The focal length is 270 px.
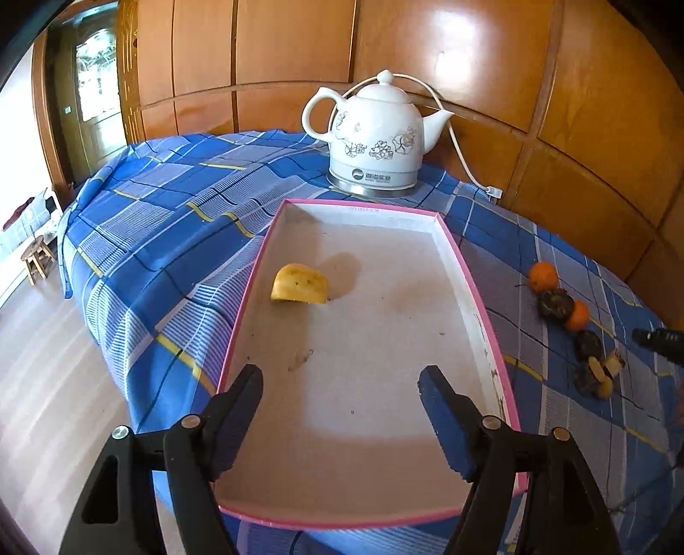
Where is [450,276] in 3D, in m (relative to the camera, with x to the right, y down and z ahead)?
(0.110, -0.002, 0.252)

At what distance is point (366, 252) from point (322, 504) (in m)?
0.229

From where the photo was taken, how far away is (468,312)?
0.692 ft

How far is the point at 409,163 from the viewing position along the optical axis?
35.3 cm

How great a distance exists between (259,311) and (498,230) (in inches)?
14.21

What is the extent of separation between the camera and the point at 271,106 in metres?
0.581

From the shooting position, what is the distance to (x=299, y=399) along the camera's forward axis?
15.8 cm

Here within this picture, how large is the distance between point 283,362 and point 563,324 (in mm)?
316

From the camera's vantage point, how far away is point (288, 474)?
12.1 centimetres

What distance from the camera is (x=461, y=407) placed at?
7.6cm

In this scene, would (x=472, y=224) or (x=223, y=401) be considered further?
(x=472, y=224)

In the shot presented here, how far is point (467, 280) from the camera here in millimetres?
219

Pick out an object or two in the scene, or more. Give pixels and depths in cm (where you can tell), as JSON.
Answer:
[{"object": "yellow fruit chunk", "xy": [300, 290], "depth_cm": 19.8}, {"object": "white floral electric kettle", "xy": [376, 140], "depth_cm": 32.5}, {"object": "pale floor", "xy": [46, 384]}, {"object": "wooden panel wall", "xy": [471, 62]}, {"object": "pink-rimmed white tray", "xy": [468, 277], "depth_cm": 22.1}]

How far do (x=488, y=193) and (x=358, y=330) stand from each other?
417 millimetres

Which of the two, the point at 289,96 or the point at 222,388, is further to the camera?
the point at 289,96

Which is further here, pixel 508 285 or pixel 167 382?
pixel 508 285

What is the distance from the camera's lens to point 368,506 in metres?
0.109

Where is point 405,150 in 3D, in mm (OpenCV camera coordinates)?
(88, -180, 335)
